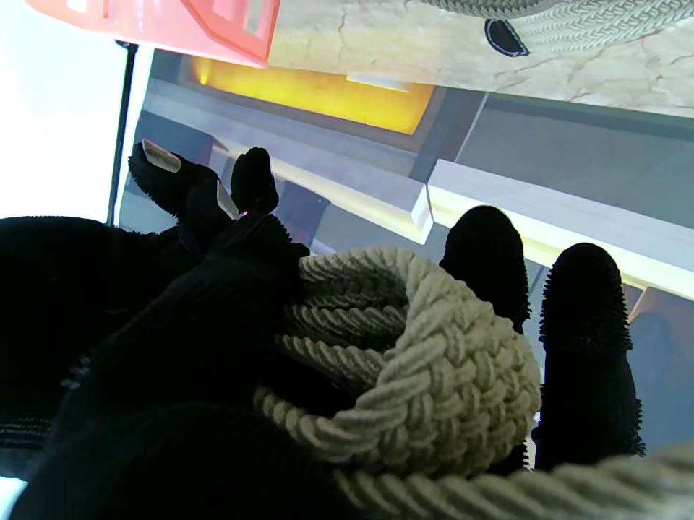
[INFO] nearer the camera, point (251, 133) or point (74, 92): point (251, 133)
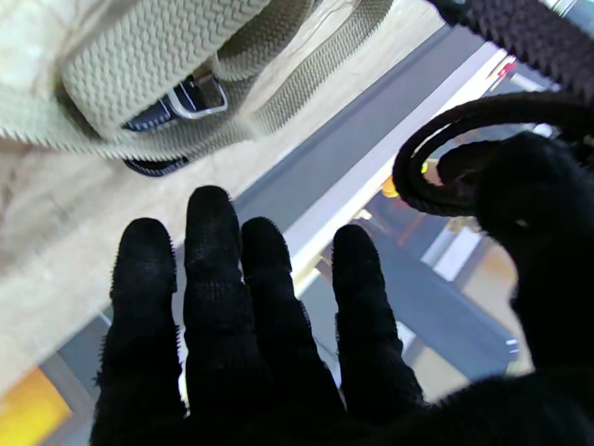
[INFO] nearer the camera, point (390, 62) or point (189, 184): point (189, 184)
